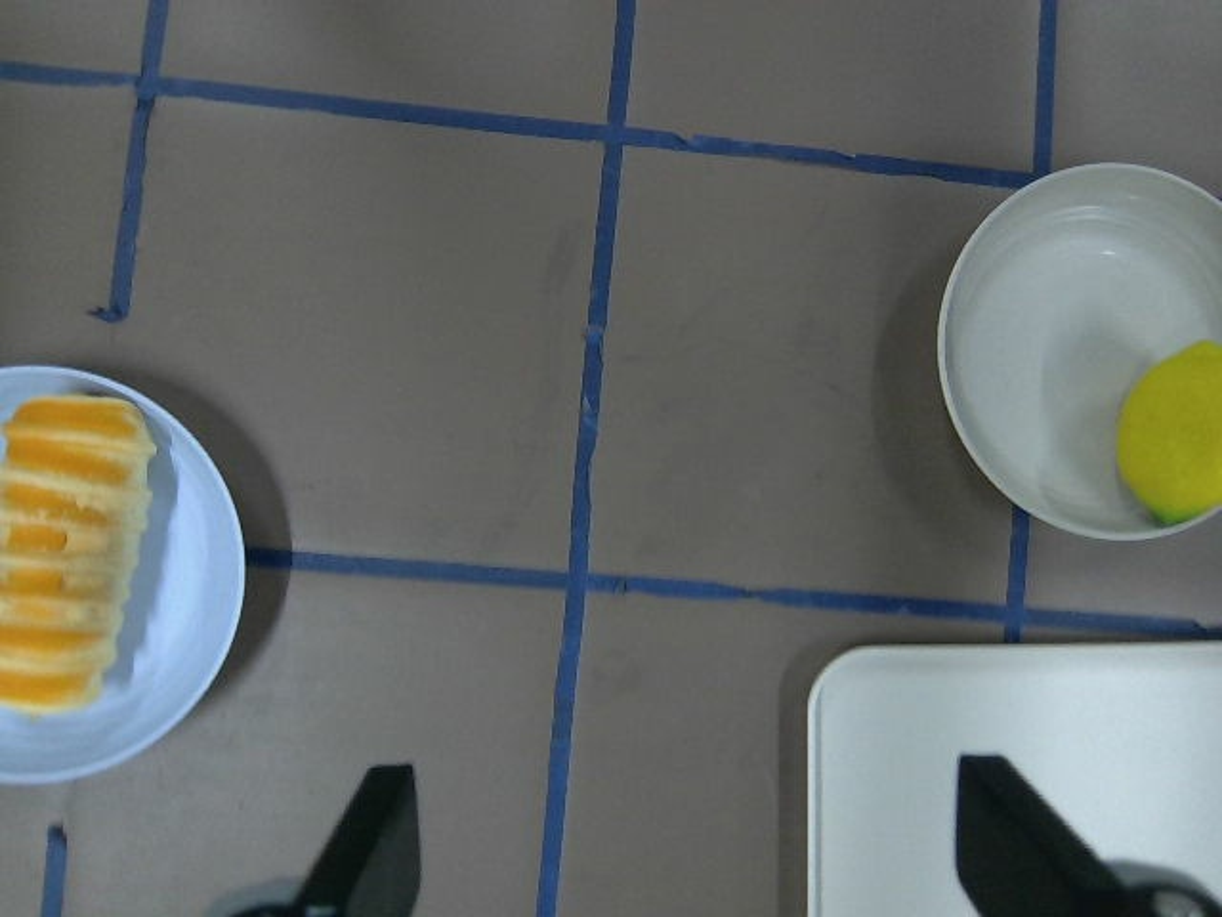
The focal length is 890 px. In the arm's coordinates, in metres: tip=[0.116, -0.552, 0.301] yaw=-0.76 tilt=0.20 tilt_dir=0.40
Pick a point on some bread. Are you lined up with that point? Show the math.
Bread: pixel (79, 449)
Going straight down, the gripper lands at: (598, 620)
Error right in the image ≈ -0.242 m
Error up in the image ≈ 0.089 m
Image right, in the arm's axes = (cos(yaw), sin(yaw)) = (cos(-0.76), sin(-0.76)) = (0.725, -0.689)
Image up, in the arm's axes = (-sin(yaw), cos(yaw)) = (0.689, 0.725)
Move = error right × image right + error up × image up = -0.242 × (0.725, -0.689) + 0.089 × (0.689, 0.725) = (-0.114, 0.231) m
Target = tip + move = (0.116, -0.552) + (-0.114, 0.231) = (0.002, -0.321) m
Distance to move = √((-0.114)² + 0.231²) = 0.258 m
Lined up (within 0.02 m)? 0.258 ≥ 0.02, so no
